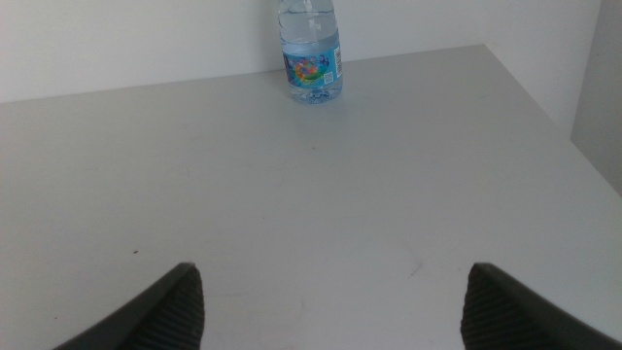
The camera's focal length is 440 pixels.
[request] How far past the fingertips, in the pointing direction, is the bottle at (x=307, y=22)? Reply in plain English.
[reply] The gripper's remaining advance to be level with the bottle at (x=307, y=22) is 394 millimeters.
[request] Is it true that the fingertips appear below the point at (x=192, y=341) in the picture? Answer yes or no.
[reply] No.
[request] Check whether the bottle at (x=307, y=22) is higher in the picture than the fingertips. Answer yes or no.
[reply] Yes.
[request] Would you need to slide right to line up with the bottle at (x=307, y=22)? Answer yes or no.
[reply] No.
